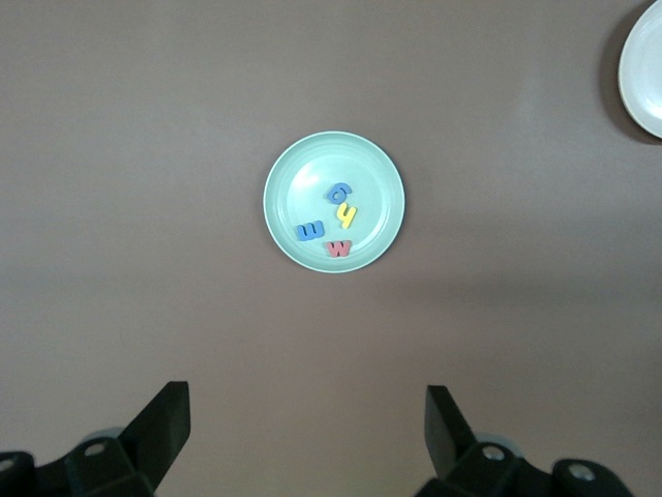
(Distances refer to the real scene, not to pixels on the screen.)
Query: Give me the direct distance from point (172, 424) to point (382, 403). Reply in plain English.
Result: Estimated: 55.5 cm.
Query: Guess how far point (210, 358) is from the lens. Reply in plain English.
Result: 63.9 cm from the camera.
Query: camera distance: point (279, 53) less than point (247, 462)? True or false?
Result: true
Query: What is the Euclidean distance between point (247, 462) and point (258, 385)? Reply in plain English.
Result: About 14.1 cm apart.
